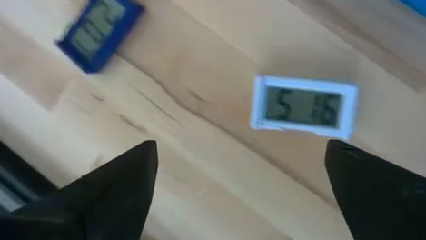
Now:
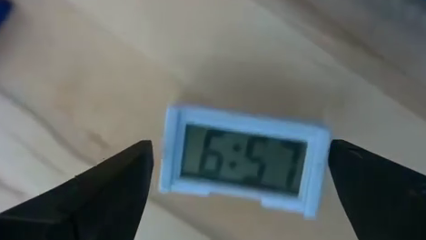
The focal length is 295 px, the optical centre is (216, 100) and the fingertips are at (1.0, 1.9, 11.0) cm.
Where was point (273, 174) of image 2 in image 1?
[321, 115]
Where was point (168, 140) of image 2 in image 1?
[256, 96]
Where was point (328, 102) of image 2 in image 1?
[348, 71]
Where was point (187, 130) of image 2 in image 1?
[267, 89]
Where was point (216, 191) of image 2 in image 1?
[286, 127]
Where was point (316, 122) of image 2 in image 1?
[348, 82]
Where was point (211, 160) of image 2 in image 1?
[282, 108]
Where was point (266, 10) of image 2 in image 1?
[307, 15]
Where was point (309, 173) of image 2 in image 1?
[344, 113]
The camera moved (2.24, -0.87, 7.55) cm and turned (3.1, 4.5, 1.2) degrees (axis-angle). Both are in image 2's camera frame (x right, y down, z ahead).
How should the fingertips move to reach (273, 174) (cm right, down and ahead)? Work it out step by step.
In image 1: (321, 115)
Lens distortion: small
Corrected for the turn = (321, 115) rotated by (-3.1, -4.5, -1.2) degrees = (296, 129)
Parallax in y = 129 - 174 = -45 px
Pixels from centre = 129 - 100 = 29 px
Depth = (focal length × move down - pixels from centre × move ahead) / parallax = (295 × (-0.87) - 29 × 7.55) / (-45) = (-256.65 - 218.95) / (-45) = -475.6 / (-45) = 10.6 cm
Right of the camera = (x - centre x) × depth / focal length = (273 - 216) × 10.6 / 295 = 2.0 cm
Down from the camera = (y - centre y) × depth / focal length = (174 - 100) × 10.6 / 295 = 2.7 cm
From the fingertips = (right, down, depth) - fingertips = (2.0, 2.7, 10.6) - (1.0, 1.9, 11.0) = (1.0, 0.8, -0.4) cm
Between the fingers? yes
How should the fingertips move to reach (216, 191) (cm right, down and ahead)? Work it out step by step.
In image 1: (286, 127)
Lens distortion: small
Corrected for the turn = (286, 127) rotated by (-3.1, -4.5, -1.2) degrees = (263, 141)
Parallax in y = 141 - 191 = -50 px
Pixels from centre = 141 - 100 = 41 px
Depth = (focal length × move down - pixels from centre × move ahead) / parallax = (295 × (-0.87) - 41 × 7.55) / (-50) = (-256.65 - 309.55) / (-50) = -566.2 / (-50) = 11.3 cm
Right of the camera = (x - centre x) × depth / focal length = (216 - 216) × 11.3 / 295 = 0.0 cm
Down from the camera = (y - centre y) × depth / focal length = (191 - 100) × 11.3 / 295 = 3.5 cm
From the fingertips = (right, down, depth) - fingertips = (0.0, 3.5, 11.3) - (1.0, 1.9, 11.0) = (-1.0, 1.6, 0.3) cm
Between the fingers? maybe
